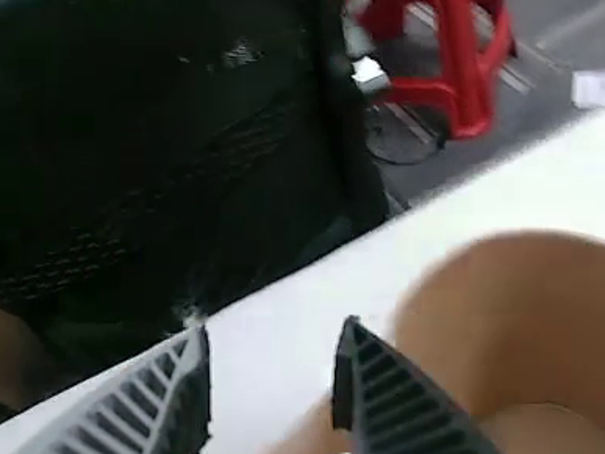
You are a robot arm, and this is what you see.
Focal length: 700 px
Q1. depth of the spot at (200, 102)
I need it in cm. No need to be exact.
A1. 62 centimeters

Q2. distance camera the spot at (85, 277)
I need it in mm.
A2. 721 millimeters

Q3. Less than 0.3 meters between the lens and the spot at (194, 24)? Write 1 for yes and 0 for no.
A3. 0

